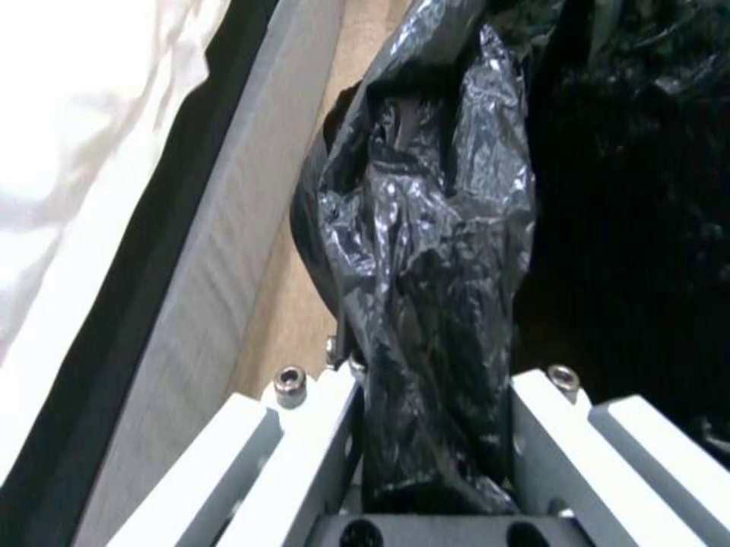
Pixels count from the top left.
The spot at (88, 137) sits 269 millimetres from the camera.
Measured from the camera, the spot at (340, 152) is 114 millimetres away.
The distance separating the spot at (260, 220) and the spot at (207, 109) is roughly 157 millimetres.
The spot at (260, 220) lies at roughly 599 millimetres from the camera.
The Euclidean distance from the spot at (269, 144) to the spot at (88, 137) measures 366 millimetres.
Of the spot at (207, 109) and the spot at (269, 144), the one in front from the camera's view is the spot at (207, 109).
